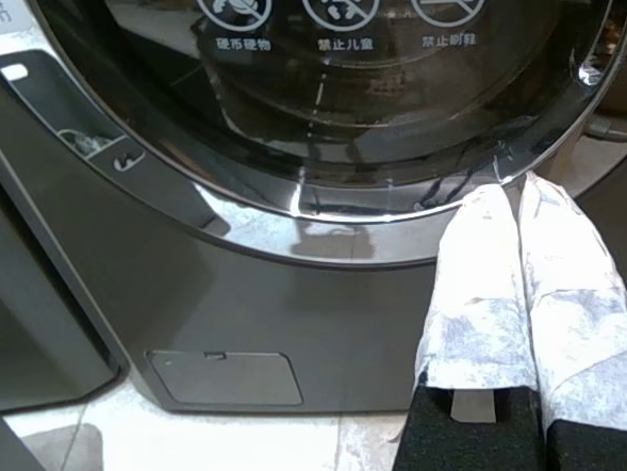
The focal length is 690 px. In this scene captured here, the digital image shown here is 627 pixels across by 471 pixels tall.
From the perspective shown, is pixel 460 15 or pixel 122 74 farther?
pixel 122 74

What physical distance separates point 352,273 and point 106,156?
9.42 inches

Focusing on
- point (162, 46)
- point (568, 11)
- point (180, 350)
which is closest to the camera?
point (568, 11)

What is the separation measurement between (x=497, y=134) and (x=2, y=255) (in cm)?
53.1

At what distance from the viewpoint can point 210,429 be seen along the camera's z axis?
3.002 ft

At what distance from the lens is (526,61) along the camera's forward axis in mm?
517

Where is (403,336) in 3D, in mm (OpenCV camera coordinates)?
(99, 108, 752)

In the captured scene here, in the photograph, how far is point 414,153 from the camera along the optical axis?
1.931ft

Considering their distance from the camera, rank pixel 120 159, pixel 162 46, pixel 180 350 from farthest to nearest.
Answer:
pixel 180 350
pixel 120 159
pixel 162 46

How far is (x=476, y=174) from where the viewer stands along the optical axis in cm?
58.2

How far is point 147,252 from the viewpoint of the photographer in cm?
70.7

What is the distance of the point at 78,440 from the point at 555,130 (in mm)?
705

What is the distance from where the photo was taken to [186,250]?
0.69m

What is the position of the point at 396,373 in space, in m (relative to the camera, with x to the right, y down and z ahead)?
(0.097, 0.159, 0.806)

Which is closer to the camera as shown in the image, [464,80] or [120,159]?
[464,80]

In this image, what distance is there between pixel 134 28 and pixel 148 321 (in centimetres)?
34.9

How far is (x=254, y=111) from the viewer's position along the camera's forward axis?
580mm

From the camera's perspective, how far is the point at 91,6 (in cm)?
53.0

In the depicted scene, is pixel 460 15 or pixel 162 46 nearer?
pixel 460 15

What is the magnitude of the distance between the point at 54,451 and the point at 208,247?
409 millimetres

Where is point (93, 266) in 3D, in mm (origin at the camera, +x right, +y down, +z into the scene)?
(-209, 30, 740)

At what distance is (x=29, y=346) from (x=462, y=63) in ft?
2.05

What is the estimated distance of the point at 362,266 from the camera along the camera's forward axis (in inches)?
26.15
